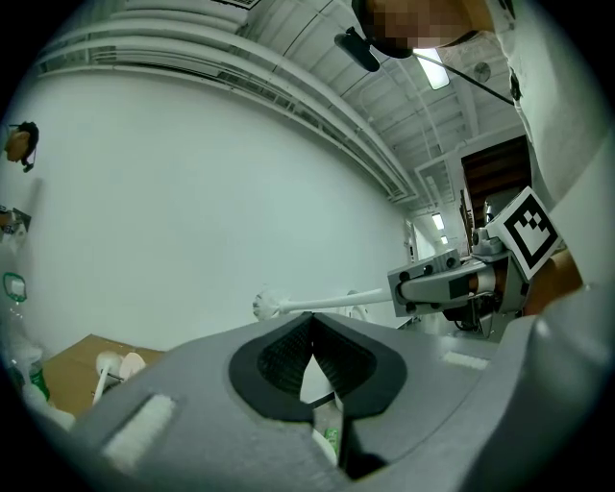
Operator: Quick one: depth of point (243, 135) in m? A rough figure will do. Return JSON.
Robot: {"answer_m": 0.9}
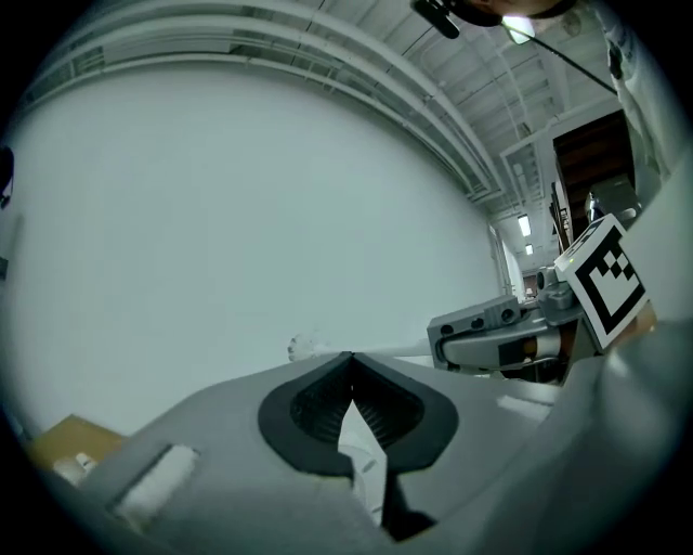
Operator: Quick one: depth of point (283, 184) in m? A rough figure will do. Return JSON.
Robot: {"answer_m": 0.6}
